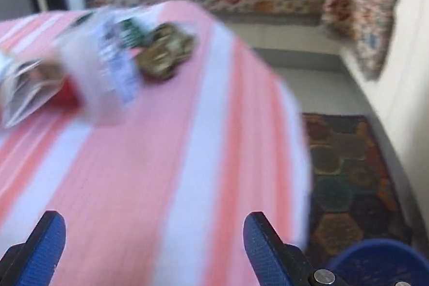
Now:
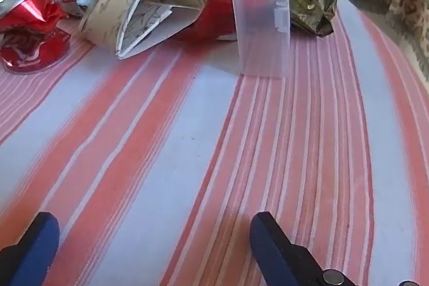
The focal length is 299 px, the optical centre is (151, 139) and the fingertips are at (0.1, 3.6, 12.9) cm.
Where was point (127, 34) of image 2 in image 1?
[13, 109]
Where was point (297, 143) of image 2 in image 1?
[118, 171]
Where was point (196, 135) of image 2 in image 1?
[52, 175]
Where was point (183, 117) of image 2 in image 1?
[47, 163]
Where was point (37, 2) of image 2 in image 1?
out of view
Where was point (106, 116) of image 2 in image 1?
[2, 167]
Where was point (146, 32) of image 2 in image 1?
[23, 107]
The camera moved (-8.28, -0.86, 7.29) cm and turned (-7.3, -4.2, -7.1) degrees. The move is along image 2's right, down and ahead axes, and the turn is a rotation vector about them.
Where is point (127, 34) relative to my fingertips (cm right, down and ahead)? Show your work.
Match in image 1: (13, 109)
Lens distortion: too large to triangulate
Depth by eye ≈ 16.4 cm
Right of the camera ≈ -1.4 cm
Down from the camera ≈ -6.0 cm
From the fingertips = (right, down, depth) - fingertips = (-1.4, -6.0, 16.4) - (0.1, 3.6, 12.9) = (-1.5, -9.6, 3.5) cm
Is that point where the fingertips would close? no
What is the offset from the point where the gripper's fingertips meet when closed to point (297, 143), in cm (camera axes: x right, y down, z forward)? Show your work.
Match in image 1: (118, 171)
Lens distortion: too large to triangulate
Depth by eye ≈ 13.9 cm
Right of the camera ≈ 7.4 cm
Down from the camera ≈ 0.2 cm
From the fingertips = (right, down, depth) - fingertips = (7.4, 0.2, 13.9) - (0.1, 3.6, 12.9) = (7.3, -3.4, 1.0) cm
Is that point where the fingertips would close? no
